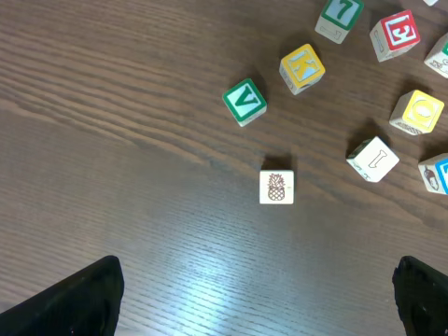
Relative to the hand, does the yellow block at column 425, row 106 fall on the left or right? Right
What's the approach-axis offset to the yellow-topped cube at column 302, row 68 from the fingertips? Give it in cm. No need to be exact. Don't use digits. Twenty-one centimetres
What is the Euclidean distance from the gripper fingertips to the pineapple block at column 277, row 180? Give it in cm. No need to be exact. Don't use digits. Eighteen centimetres
Is the yellow-topped cube at column 302, row 68 on the gripper's right or left side? Right
In the wrist camera image, does the gripper need to move up or down to point straight at the yellow-topped cube at column 302, row 68? Up
